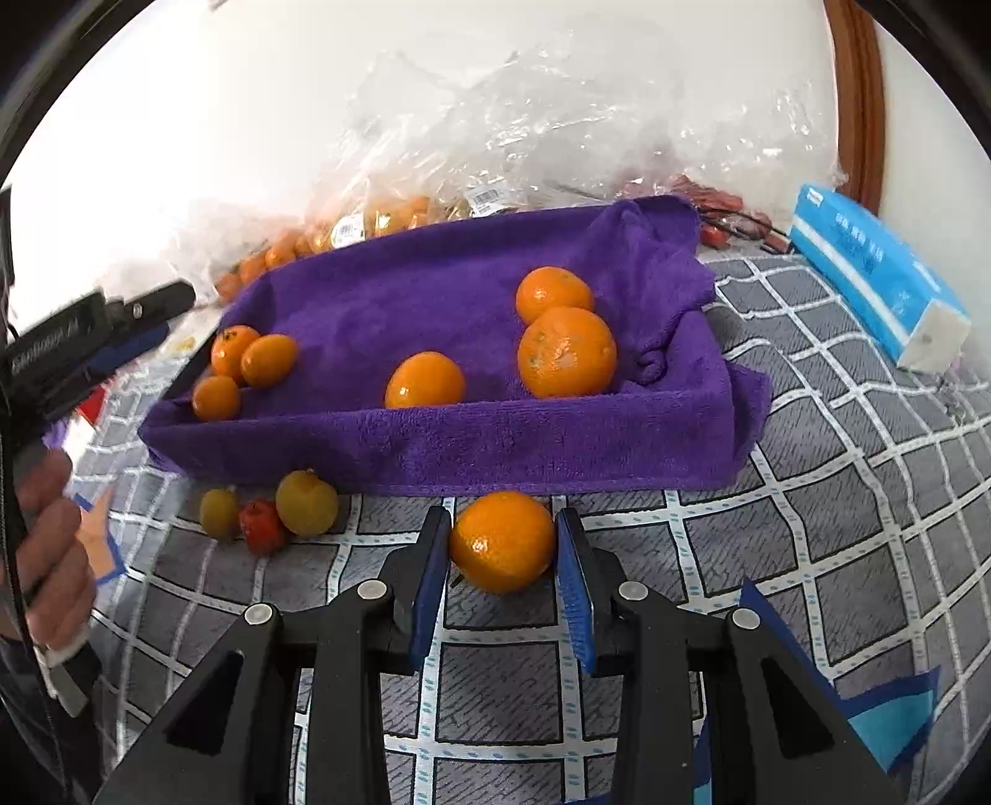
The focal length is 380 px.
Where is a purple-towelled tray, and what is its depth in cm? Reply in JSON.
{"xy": [433, 446], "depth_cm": 13.4}
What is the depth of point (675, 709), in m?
0.043
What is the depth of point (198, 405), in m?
0.184
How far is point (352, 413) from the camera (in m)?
0.134
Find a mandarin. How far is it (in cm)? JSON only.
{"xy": [502, 540], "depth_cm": 10.4}
